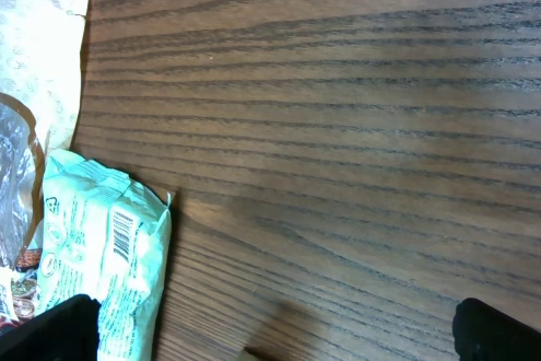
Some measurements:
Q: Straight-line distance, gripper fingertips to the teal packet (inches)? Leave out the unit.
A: 4.4
